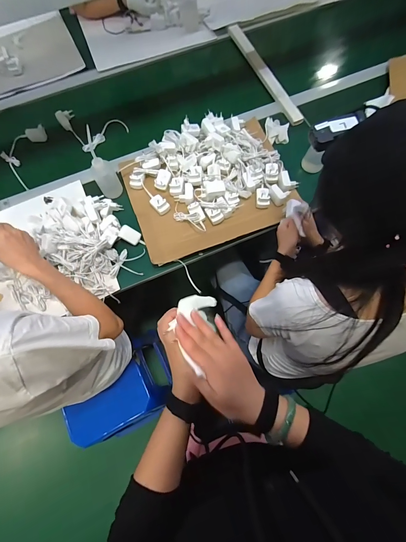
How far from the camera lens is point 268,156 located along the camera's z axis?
2.854 ft

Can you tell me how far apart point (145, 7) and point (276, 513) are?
62.57 inches

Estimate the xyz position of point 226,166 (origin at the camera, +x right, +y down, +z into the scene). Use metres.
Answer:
(0.076, -0.332, 0.845)

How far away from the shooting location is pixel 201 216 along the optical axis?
0.80 m

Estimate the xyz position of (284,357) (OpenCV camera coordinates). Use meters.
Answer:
(0.194, 0.206, 0.639)

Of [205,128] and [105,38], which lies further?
[105,38]

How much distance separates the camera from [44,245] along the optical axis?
0.73 m

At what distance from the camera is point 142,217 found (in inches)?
32.15

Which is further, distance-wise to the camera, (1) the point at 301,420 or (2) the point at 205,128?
(2) the point at 205,128

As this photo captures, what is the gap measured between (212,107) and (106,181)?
1.808ft

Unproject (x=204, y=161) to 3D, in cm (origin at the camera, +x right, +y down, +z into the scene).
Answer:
(0.4, -34.9, 85.5)

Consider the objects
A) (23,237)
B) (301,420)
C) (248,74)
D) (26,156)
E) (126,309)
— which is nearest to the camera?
(301,420)

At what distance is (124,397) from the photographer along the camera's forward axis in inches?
35.69

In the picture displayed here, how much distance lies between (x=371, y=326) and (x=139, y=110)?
1.14 metres

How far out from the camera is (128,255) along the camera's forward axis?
31.01 inches

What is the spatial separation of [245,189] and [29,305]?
0.71 meters

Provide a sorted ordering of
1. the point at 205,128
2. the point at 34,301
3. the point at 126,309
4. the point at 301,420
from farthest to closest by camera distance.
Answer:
the point at 126,309 → the point at 205,128 → the point at 34,301 → the point at 301,420

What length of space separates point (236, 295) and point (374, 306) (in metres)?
0.55

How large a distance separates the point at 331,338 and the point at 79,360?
1.560 feet

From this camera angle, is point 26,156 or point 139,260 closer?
point 139,260

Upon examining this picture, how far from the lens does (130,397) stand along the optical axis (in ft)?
2.98

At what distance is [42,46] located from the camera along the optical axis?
1.09m

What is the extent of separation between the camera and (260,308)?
0.55 metres
